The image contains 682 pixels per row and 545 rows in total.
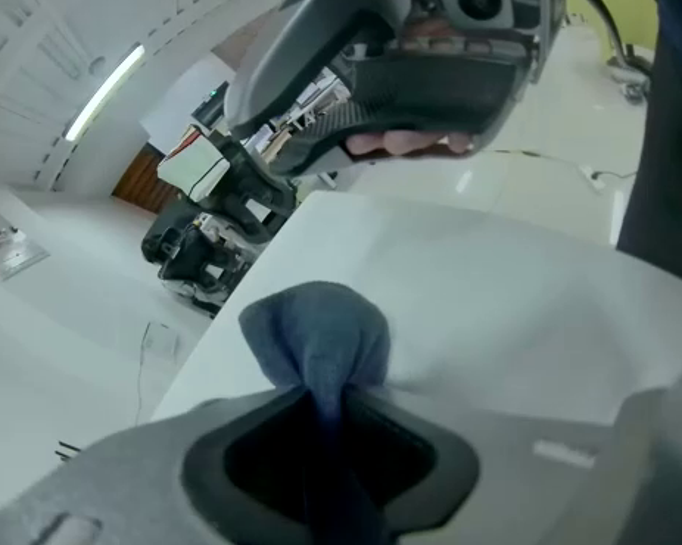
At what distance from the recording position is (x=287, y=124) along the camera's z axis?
6.983 ft

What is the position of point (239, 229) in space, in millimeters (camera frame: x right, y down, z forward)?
(-695, -305, 1415)

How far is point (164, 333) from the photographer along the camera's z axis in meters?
1.05

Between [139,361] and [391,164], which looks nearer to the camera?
[139,361]

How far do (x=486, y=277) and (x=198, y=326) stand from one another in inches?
71.21

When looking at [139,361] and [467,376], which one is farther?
[139,361]

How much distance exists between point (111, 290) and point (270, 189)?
122.9 cm

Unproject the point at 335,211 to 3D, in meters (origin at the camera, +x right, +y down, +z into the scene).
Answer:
(-0.008, -0.094, 0.334)

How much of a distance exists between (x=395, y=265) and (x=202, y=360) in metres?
0.39

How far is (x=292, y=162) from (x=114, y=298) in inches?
62.24

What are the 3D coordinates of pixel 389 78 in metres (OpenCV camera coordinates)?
(0.031, -0.111, 0.105)

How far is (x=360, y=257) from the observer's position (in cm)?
24.3

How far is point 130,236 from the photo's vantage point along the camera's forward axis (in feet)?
6.69

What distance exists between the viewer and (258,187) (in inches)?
50.87

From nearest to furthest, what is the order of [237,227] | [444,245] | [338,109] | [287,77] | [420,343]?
[287,77] → [338,109] → [420,343] → [444,245] → [237,227]

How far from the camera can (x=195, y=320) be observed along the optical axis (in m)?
1.50

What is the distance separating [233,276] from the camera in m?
1.91

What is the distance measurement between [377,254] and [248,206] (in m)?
1.30

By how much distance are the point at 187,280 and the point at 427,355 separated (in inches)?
77.12

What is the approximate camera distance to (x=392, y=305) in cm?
18.5

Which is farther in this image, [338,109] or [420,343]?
[420,343]

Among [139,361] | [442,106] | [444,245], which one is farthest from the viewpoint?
[139,361]

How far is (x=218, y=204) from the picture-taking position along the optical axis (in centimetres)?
122.3
